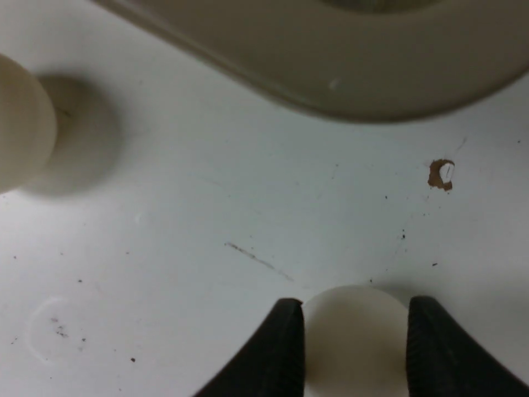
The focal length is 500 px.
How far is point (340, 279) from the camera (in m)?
0.156
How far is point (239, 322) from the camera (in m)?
0.155
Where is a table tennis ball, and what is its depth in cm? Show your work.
Location: (15, 116)
Edges: (15, 62), (15, 187)
Apparent span = 187 − 62 = 125 px
Physical span ≈ 3.3 cm
Distance = focal length × physical span ÷ apparent span = 500 × 3.3 ÷ 125 = 13.2 cm
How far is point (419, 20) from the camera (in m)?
0.065
